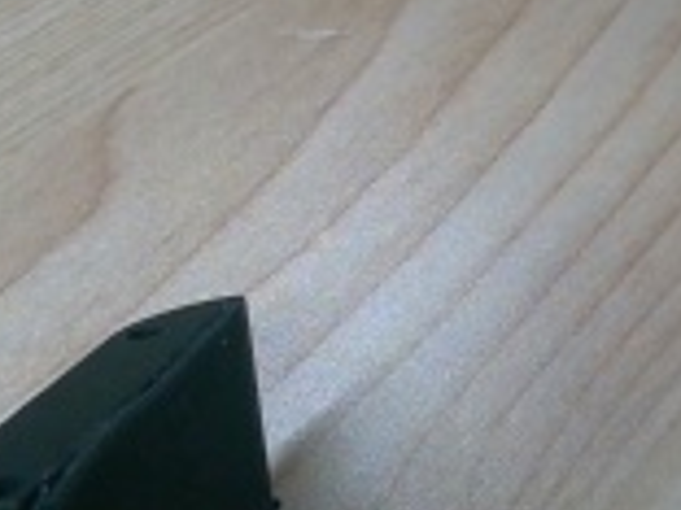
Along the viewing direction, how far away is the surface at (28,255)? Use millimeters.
127 mm
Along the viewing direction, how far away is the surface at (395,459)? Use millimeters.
103 mm
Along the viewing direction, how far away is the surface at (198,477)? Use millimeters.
81 mm
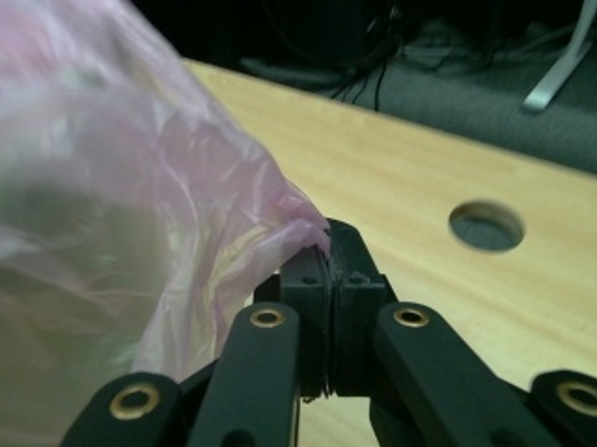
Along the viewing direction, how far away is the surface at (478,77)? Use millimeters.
1572 mm
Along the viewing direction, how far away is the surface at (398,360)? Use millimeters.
62 mm
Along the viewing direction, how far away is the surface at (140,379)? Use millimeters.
59 mm
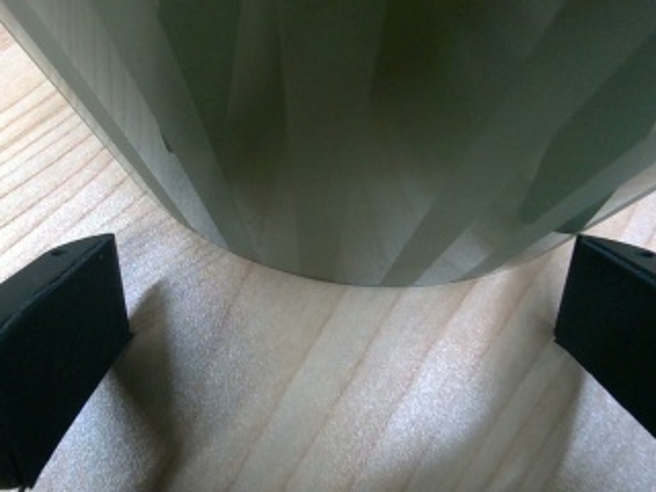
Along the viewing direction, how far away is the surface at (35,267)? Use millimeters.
68 mm
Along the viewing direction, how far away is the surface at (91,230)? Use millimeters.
101 mm
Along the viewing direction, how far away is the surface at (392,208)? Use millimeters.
65 mm
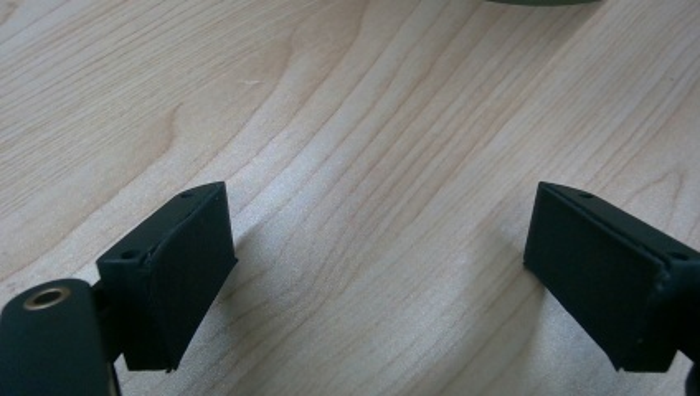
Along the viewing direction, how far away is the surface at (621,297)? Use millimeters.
65 mm
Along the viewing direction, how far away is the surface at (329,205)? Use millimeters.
108 mm
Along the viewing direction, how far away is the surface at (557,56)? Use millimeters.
133 mm
